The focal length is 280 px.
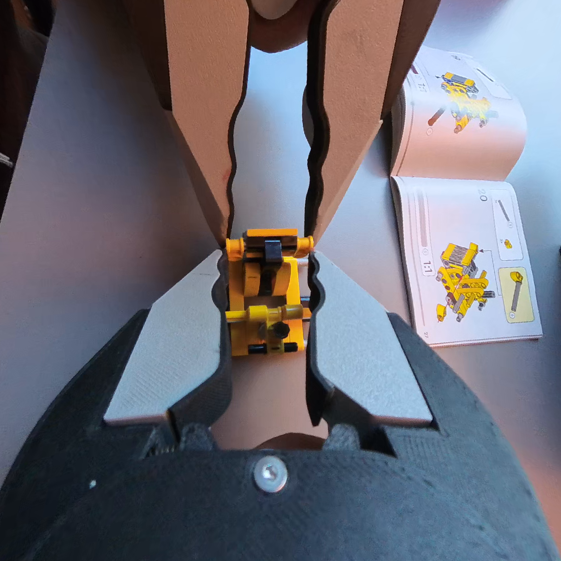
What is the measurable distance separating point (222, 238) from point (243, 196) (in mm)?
55

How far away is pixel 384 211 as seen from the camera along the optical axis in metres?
0.20

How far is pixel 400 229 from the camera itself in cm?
19.8

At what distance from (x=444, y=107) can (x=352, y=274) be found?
131 millimetres

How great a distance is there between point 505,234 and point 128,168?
264mm

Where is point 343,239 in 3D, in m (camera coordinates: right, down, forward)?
(0.041, -0.027, 0.190)

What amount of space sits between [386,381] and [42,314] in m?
0.16

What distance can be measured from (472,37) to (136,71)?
0.28 m

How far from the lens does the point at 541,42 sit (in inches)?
10.93

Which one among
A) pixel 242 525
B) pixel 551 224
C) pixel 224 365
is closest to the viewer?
pixel 242 525

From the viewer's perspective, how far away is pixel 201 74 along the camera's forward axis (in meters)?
0.09

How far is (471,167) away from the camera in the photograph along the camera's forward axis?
0.714 feet

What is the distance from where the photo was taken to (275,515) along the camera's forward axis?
0.148ft

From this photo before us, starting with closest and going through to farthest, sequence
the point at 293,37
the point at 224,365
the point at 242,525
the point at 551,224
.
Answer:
the point at 242,525, the point at 224,365, the point at 293,37, the point at 551,224

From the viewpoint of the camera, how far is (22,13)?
379 mm

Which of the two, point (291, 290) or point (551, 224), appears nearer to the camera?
point (291, 290)

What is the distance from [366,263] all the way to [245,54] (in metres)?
0.14

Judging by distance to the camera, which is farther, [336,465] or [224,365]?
[224,365]

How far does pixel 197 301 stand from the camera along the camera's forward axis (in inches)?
3.79

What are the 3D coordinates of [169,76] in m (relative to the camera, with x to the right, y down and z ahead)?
(-0.036, -0.067, 0.091)

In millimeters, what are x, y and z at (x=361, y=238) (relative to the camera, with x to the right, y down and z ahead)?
(54, -29, 193)

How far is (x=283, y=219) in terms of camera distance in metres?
0.18

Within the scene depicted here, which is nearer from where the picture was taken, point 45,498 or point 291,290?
point 45,498
